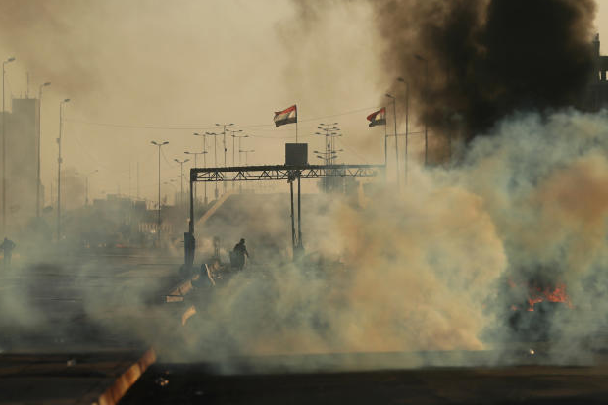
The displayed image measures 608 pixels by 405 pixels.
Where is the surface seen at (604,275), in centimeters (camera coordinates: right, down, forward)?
(535, 130, 2201)

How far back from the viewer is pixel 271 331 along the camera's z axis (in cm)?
2070

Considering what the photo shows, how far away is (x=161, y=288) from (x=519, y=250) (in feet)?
62.9

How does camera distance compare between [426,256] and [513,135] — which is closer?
[426,256]

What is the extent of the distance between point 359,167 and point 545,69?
47004mm

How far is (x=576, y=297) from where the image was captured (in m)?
24.6

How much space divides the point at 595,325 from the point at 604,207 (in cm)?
250

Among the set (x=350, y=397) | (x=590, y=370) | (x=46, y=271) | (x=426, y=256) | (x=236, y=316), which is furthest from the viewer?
(x=46, y=271)

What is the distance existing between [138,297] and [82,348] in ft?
52.6

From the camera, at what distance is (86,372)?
13274 millimetres

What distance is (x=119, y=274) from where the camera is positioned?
52.1 meters

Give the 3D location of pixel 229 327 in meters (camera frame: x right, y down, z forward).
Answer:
(-1.34, 2.26, 22.03)

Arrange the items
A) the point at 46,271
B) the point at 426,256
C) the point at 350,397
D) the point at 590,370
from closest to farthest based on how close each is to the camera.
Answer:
the point at 350,397 < the point at 590,370 < the point at 426,256 < the point at 46,271

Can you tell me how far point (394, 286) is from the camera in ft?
66.5

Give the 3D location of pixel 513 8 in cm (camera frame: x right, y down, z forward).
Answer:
(546, -507, 3237)

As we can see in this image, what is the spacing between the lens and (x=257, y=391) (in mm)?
12538

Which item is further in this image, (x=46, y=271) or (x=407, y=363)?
(x=46, y=271)

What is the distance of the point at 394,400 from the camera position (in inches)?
460

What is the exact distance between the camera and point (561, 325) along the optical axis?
2212 centimetres

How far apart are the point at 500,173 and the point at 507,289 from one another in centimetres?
247

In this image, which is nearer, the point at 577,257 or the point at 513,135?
the point at 577,257

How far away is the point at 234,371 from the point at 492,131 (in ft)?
64.6

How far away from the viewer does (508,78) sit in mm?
33096
